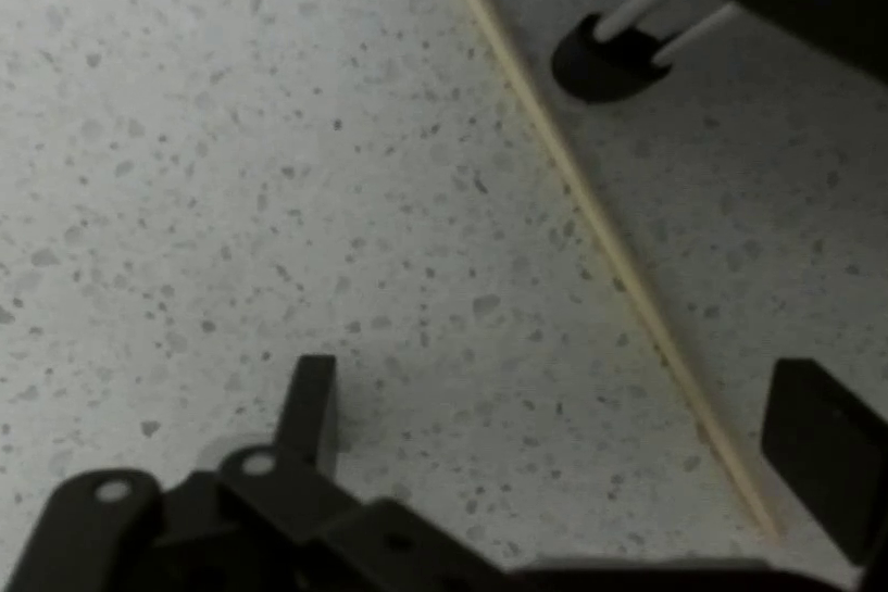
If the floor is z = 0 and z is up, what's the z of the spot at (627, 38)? Relative to the floor, the height of the spot at (627, 38) is 2.5 centimeters.
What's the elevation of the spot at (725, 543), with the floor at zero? Measured up from the floor, the spot at (725, 543) is at 0.0 centimeters.
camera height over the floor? The lens's height over the floor is 16.1 centimeters.
